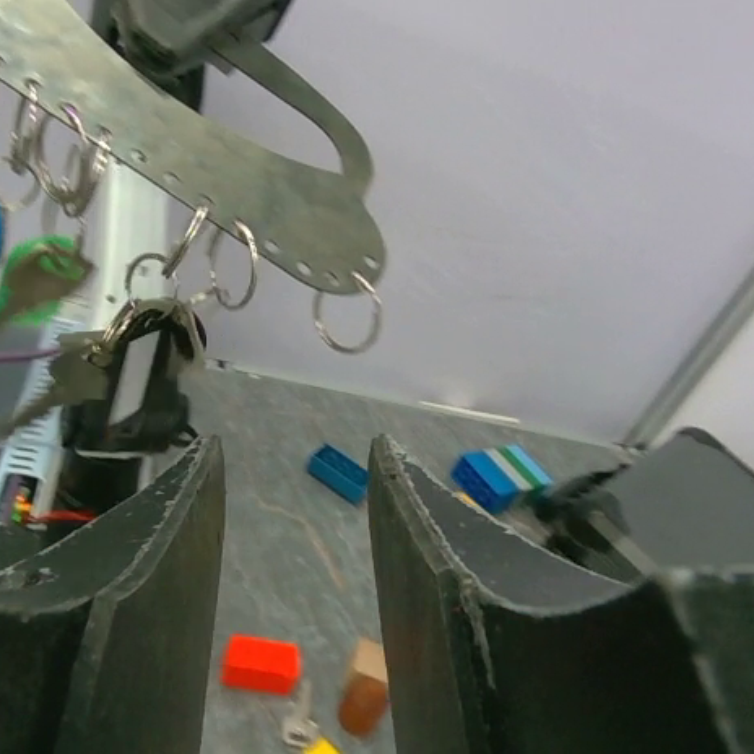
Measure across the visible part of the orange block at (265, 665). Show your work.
Physical size ≈ 5.3 cm
Edge pixels: (225, 659), (299, 670)
Size in the image = √((299 − 225)² + (670 − 659)²) = 75 px
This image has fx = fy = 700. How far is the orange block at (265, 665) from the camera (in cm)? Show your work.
Depth = focal length × physical size / size in the image = 700 × 5.3 / 75 = 49.5 cm
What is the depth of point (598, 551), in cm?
62.1
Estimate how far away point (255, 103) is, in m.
0.722
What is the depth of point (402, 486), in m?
0.111
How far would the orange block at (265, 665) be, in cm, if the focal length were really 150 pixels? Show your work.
Depth = focal length × physical size / size in the image = 150 × 5.3 / 75 = 10.6 cm
